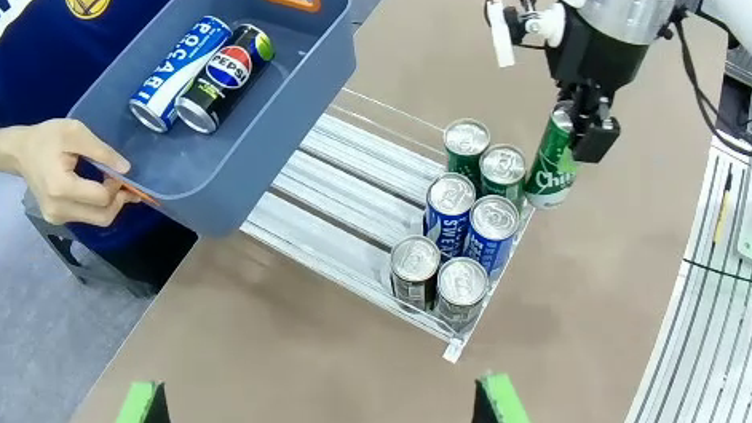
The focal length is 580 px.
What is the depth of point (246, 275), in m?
0.741
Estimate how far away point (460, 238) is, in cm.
62.3
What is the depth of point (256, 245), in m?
0.759
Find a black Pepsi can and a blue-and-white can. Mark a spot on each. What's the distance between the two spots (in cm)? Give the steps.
Black Pepsi can: pixel (227, 77), depth ≈ 56.4 cm
Blue-and-white can: pixel (174, 72), depth ≈ 57.4 cm
Difference across the image ≈ 5.9 cm
Depth difference = 57.4 − 56.4 = 1.0 cm
Total distance = √(difference across the image² + depth difference²) = √(5.9² + 1.0²) = 6.0 cm
